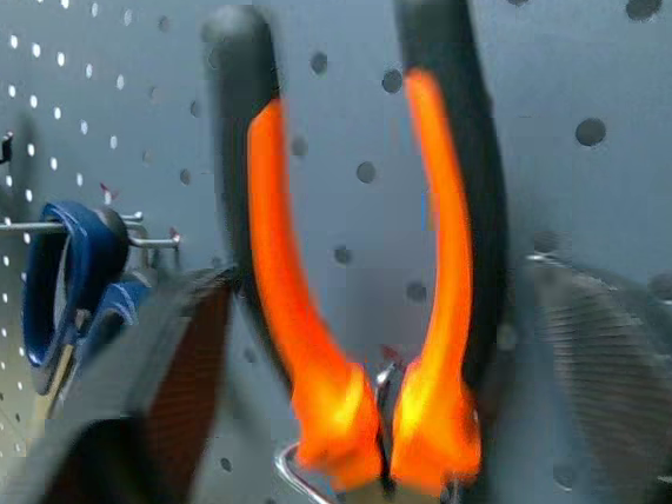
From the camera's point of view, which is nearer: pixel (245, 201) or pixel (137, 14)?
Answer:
Pixel (245, 201)
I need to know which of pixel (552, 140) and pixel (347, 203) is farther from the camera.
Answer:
Pixel (347, 203)
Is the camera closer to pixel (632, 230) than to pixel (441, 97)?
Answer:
No
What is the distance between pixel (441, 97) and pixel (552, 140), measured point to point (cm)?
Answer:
Roughly 4.7 cm
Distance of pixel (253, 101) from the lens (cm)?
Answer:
Roughly 7.6 cm
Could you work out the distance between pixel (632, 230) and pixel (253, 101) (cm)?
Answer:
Roughly 8.5 cm
